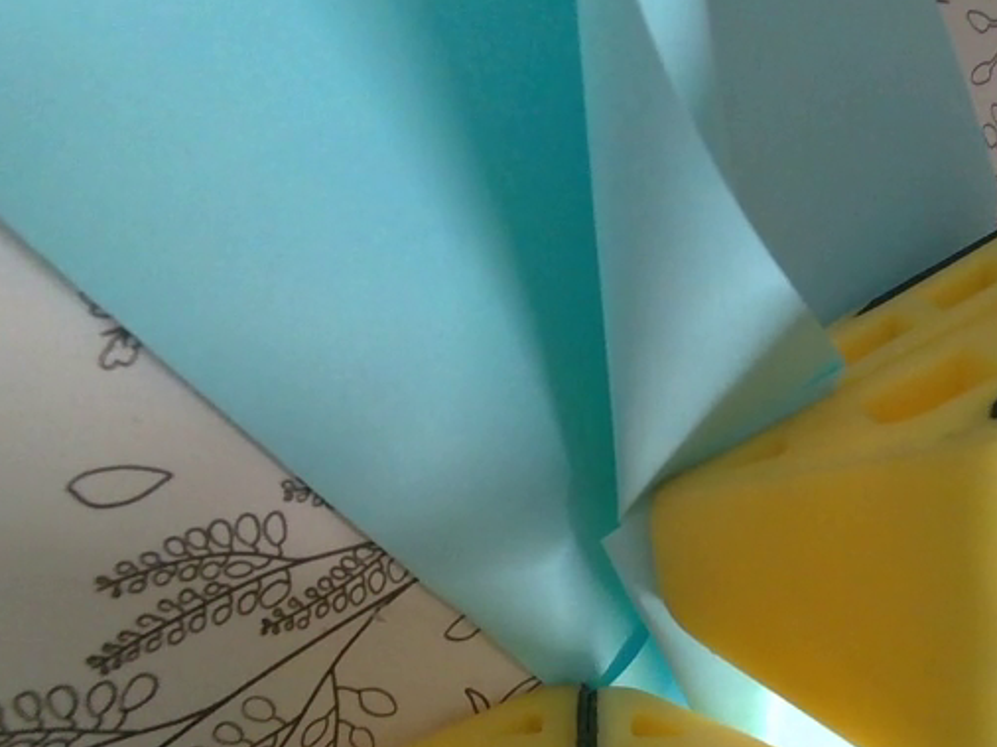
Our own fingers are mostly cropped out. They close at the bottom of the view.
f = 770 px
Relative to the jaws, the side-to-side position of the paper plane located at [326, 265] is 0.9 in left.
